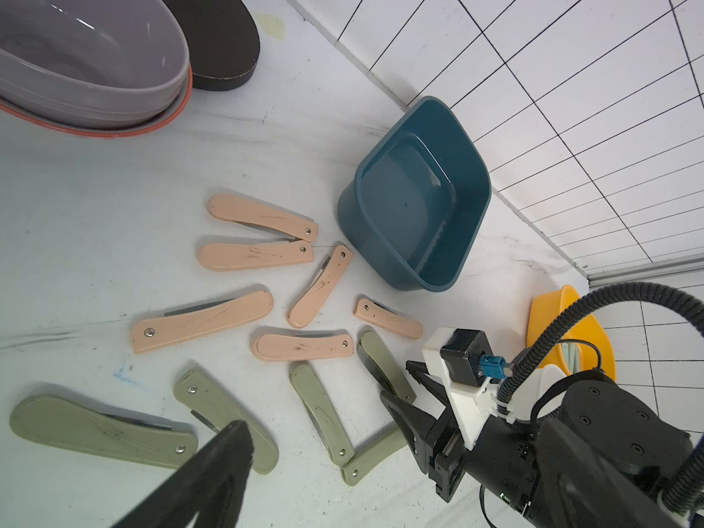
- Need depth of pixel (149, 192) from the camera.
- 25.7 cm.
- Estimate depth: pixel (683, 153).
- 41.8 cm.
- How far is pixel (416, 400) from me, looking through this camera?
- 34.7 cm.
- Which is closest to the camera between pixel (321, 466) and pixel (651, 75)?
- Pixel (321, 466).
